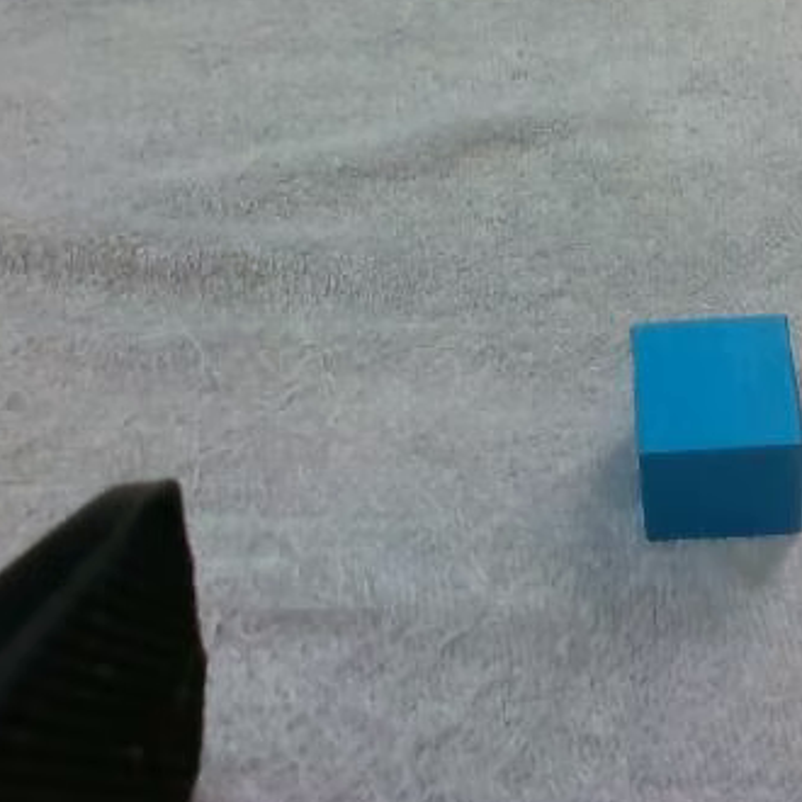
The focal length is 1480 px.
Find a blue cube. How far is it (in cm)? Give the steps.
Position in the image: (718, 421)
Opposite edges: (714, 316), (725, 537)
Apparent size = √((725 − 714)² + (537 − 316)²) = 221 px
Real size ≈ 5.3 cm
Distance = focal length × real size ÷ apparent size = 1480 × 5.3 ÷ 221 = 35.5 cm
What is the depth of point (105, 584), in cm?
9.3
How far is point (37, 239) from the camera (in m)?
0.449
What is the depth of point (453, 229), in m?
0.436
